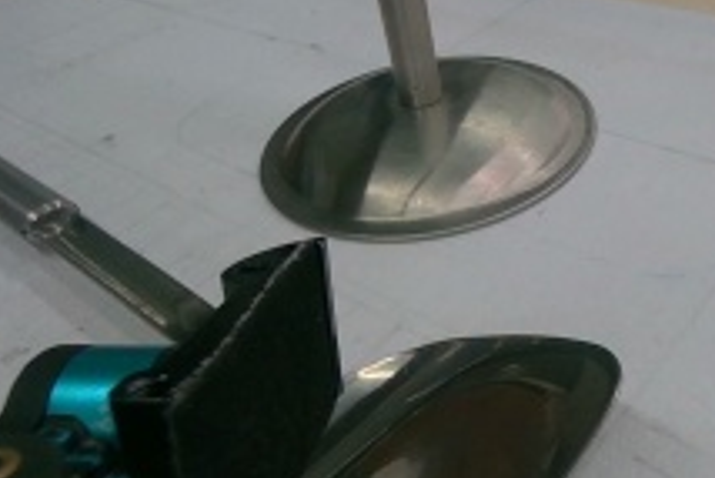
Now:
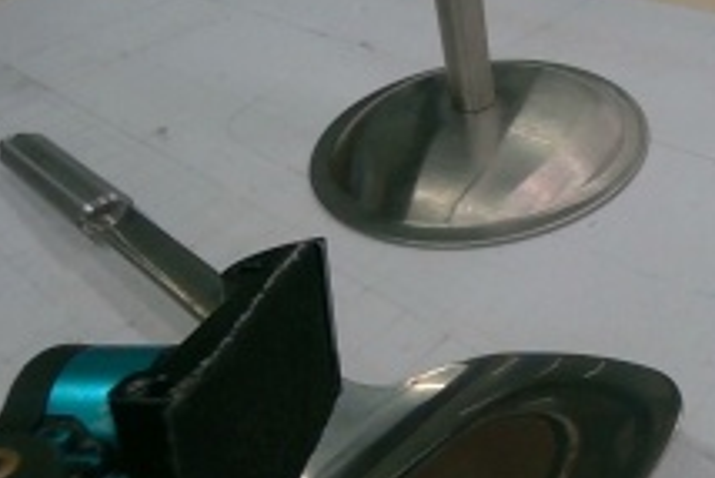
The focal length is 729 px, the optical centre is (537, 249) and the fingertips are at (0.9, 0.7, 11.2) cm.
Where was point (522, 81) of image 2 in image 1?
[475, 77]
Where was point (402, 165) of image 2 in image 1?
[354, 163]
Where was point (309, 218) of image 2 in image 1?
[258, 218]
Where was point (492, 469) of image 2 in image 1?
[443, 451]
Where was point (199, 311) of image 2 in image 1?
[148, 313]
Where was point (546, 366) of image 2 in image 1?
[490, 349]
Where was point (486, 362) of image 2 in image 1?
[433, 349]
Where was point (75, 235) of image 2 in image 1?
[19, 244]
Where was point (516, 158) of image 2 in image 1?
[466, 151]
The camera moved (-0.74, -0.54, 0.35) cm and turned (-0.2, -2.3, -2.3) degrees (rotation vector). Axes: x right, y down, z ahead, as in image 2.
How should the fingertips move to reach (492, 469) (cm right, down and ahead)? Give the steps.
Match in image 1: (443, 451)
Lens distortion: small
With the camera's turn undone = (443, 451) rotated by (0.2, 2.3, 2.3) degrees = (465, 444)
Shift in x = 465 - 492 = -27 px
Pixels from centre = 465 - 537 = -72 px
Depth = (focal length * move right - pixels from centre * move ahead) / shift = (729 * (-0.74) - (-72) * 0.35) / (-27) = (-539.46 - (-25.2)) / (-27) = -514.26 / (-27) = 19.0 cm
Right of the camera = (x - centre x) * depth / focal length = (492 - 537) * 19.0 / 729 = -1.2 cm
Down from the camera = (y - centre y) * depth / focal length = (469 - 249) * 19.0 / 729 = 5.7 cm
Offset = (right, down, depth) - fingertips = (-1.2, 5.7, 19.0) - (0.9, 0.7, 11.2) = (-2.1, 5.0, 7.8) cm
Between the fingers? no
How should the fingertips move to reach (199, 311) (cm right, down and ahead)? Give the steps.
Match in image 1: (148, 313)
Lens distortion: small
With the camera's turn undone = (148, 313) rotated by (0.2, 2.3, 2.3) degrees = (183, 294)
Shift in y = 294 - 311 = -17 px
Pixels from centre = 294 - 249 = 45 px
Depth = (focal length * move down - pixels from centre * move ahead) / shift = (729 * (-0.54) - 45 * 0.35) / (-17) = (-393.66 - 15.75) / (-17) = -409.41 / (-17) = 24.1 cm
Right of the camera = (x - centre x) * depth / focal length = (199 - 537) * 24.1 / 729 = -11.2 cm
Down from the camera = (y - centre y) * depth / focal length = (311 - 249) * 24.1 / 729 = 2.0 cm
Offset = (right, down, depth) - fingertips = (-11.2, 2.0, 24.1) - (0.9, 0.7, 11.2) = (-12.1, 1.3, 12.9) cm
Between the fingers? no
